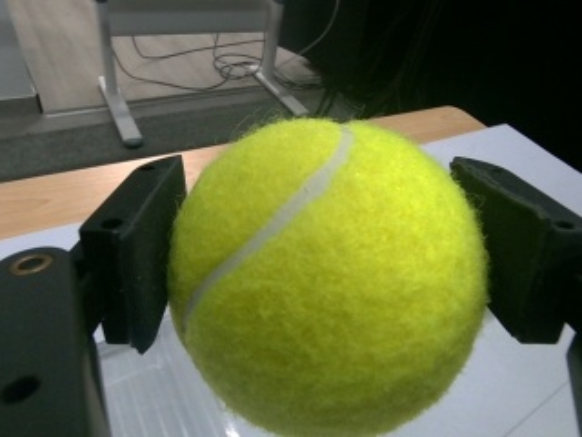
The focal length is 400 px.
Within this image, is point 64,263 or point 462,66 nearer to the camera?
point 64,263

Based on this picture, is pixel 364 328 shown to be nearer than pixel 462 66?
Yes

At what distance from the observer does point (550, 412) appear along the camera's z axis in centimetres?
29.0

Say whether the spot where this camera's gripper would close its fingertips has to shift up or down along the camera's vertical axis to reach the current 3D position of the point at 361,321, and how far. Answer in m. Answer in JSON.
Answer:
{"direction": "down", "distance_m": 0.022}

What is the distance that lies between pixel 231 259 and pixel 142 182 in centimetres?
3.4

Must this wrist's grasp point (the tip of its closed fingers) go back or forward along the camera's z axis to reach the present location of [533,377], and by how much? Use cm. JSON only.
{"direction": "forward", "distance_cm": 20.1}

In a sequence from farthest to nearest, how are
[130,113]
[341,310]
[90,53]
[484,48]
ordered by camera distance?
[90,53], [130,113], [484,48], [341,310]

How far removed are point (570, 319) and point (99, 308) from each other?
0.314 feet

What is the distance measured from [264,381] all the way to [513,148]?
0.631 meters

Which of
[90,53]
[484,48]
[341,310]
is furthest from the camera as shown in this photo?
[90,53]

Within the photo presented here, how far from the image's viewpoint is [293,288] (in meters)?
0.069

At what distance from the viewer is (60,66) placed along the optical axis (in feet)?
6.117

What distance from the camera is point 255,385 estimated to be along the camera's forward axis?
0.075 metres

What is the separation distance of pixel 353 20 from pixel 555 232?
1.932 meters

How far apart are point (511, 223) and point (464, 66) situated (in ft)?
5.127

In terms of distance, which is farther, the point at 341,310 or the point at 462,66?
the point at 462,66

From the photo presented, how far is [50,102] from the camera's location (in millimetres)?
1636

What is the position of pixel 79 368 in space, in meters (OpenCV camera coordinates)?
(-0.029, 0.020, 0.053)

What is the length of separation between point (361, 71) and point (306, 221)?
6.373 ft

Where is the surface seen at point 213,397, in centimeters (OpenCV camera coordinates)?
(-5.0, 11.5, 25.2)

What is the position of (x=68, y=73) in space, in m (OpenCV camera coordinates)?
(-1.041, -0.675, 1.832)

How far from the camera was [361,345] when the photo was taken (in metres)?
0.069

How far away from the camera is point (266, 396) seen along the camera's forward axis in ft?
0.246

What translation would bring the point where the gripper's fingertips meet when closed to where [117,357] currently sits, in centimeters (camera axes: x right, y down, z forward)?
(-11.8, 9.6, 14.9)

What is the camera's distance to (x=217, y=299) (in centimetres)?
7.5

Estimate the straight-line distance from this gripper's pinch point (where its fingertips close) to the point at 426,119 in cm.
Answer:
61.2

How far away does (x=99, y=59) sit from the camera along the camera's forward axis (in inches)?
78.78
